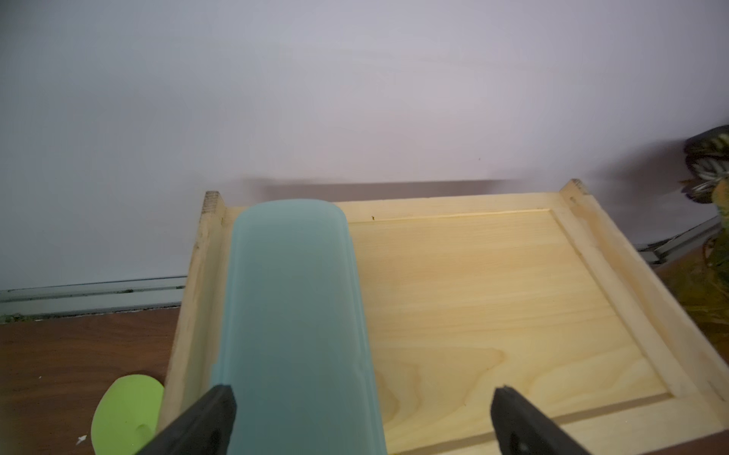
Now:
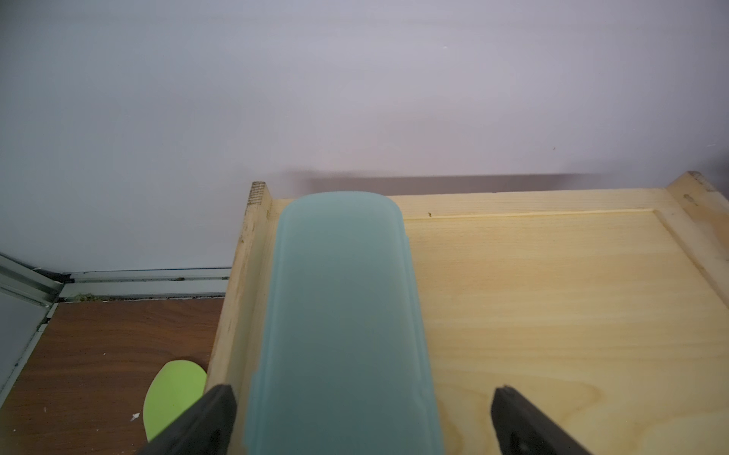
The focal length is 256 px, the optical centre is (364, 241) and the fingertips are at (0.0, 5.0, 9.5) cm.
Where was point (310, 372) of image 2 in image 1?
[265, 357]
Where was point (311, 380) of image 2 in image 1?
[267, 363]
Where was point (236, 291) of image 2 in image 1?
[194, 293]
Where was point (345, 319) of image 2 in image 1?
[296, 311]
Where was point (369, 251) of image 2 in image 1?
[317, 252]
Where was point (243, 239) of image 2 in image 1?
[198, 245]
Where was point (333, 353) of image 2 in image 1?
[285, 340]
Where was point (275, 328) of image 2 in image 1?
[234, 322]
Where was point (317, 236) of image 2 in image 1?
[270, 240]
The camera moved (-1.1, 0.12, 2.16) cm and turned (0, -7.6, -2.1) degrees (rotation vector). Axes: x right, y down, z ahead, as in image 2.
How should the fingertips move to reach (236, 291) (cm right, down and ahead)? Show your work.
Match in image 1: (194, 293)
Lens distortion: small
Without the rotation = (194, 293) rotated by (0, 7.6, 2.1) degrees = (238, 284)
Shift in y = 284 - 291 = -7 px, too small to triangulate
Depth by eye ~ 12.5 cm
Right of the camera = (x - centre x) * depth / focal length = (236 - 364) * 12.5 / 256 = -6.2 cm
Down from the camera = (y - centre y) * depth / focal length = (291 - 241) * 12.5 / 256 = 2.4 cm
From the fingertips = (right, down, depth) - fingertips = (-6.2, 2.4, 12.5) - (0.0, 5.0, 9.5) = (-6.2, -2.6, 3.0) cm
Would the fingertips close on that exact spot? no
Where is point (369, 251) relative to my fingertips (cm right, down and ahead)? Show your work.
Match in image 1: (317, 252)
Lens distortion: small
Without the rotation = (317, 252) rotated by (0, 7.6, 2.1) degrees = (351, 251)
Shift in x = 351 - 369 = -18 px
Pixels from centre = 351 - 364 = -13 px
Depth = (focal length * move right - pixels from centre * move ahead) / shift = (256 * (-1.1) - (-13) * 2.16) / (-18) = (-281.6 - (-28.08)) / (-18) = -253.52 / (-18) = 14.1 cm
Right of the camera = (x - centre x) * depth / focal length = (369 - 364) * 14.1 / 256 = 0.3 cm
Down from the camera = (y - centre y) * depth / focal length = (251 - 241) * 14.1 / 256 = 0.6 cm
From the fingertips = (right, down, depth) - fingertips = (0.3, 0.6, 14.1) - (0.0, 5.0, 9.5) = (0.3, -4.4, 4.6) cm
Would the fingertips close on that exact spot? no
